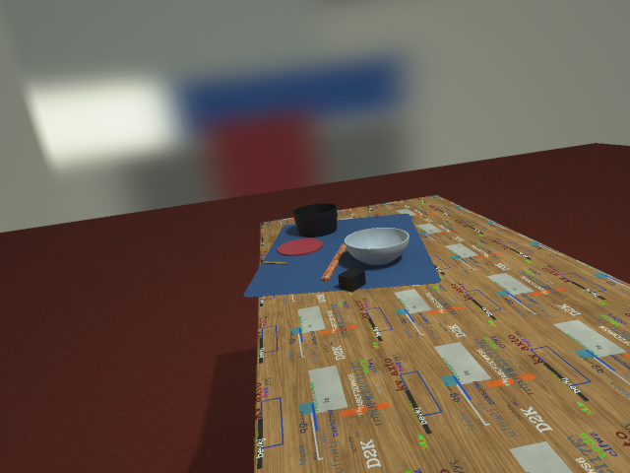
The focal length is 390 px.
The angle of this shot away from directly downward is 72°.
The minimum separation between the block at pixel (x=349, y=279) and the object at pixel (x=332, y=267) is 3.6 centimetres.
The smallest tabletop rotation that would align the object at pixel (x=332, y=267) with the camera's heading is 18°.
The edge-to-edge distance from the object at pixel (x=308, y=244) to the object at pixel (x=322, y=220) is 1.7 centimetres.
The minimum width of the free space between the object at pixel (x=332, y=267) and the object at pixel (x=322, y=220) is 9.5 centimetres.
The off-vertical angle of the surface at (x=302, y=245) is 90°.
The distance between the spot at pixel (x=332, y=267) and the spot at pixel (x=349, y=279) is 10.6 centimetres.
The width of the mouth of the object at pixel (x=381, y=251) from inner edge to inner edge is 11.8 centimetres.
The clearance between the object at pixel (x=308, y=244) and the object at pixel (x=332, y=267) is 4.6 centimetres.
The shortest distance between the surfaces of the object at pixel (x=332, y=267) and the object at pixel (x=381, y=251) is 2.8 centimetres.
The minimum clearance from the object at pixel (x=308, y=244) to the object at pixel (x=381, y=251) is 9.5 centimetres.
